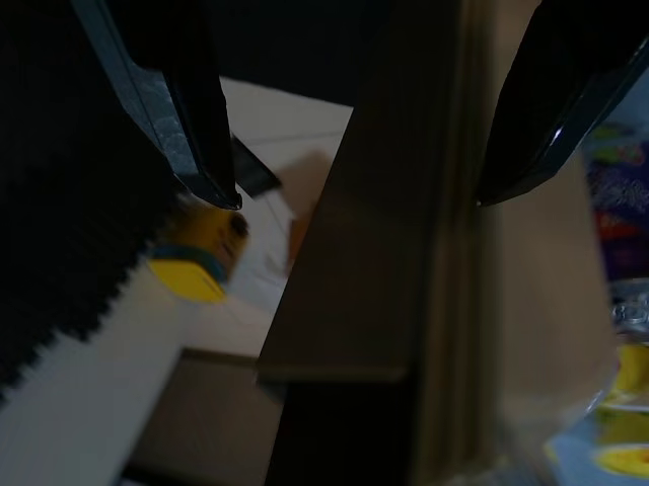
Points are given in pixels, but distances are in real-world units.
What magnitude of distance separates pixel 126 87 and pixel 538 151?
8.0 centimetres

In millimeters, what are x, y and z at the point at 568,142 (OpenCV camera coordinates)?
(48, -21, 78)

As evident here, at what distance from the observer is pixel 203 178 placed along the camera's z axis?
0.090m

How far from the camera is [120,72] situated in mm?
65

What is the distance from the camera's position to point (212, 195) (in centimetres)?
10.3

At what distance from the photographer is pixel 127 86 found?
6.7cm

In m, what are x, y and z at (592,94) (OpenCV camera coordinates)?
(0.046, -0.027, 0.068)

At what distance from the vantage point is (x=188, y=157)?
3.25 inches

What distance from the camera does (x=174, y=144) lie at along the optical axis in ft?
0.258

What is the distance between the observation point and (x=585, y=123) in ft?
0.239

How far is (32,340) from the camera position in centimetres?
90.1

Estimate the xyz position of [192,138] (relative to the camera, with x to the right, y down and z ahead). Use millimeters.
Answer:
(-26, -22, 78)

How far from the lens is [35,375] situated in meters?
0.925
